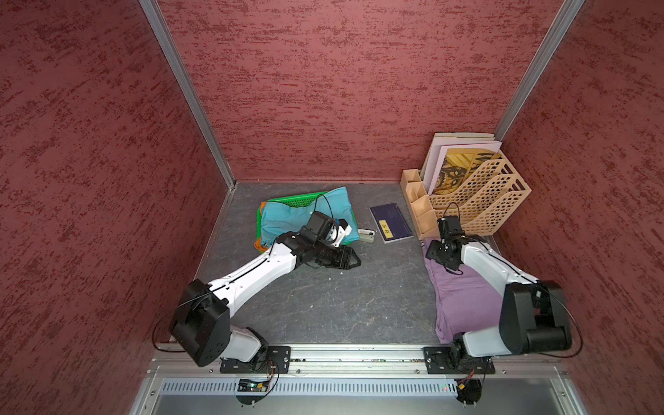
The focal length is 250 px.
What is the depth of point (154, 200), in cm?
75.3
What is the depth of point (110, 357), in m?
0.616
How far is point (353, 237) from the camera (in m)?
0.886
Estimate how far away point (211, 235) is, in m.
1.096
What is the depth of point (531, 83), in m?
0.870
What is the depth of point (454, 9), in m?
0.723
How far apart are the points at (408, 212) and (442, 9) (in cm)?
71.3
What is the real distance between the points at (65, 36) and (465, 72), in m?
1.055
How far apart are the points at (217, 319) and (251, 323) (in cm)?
47.0
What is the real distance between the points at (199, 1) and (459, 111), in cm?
93.3
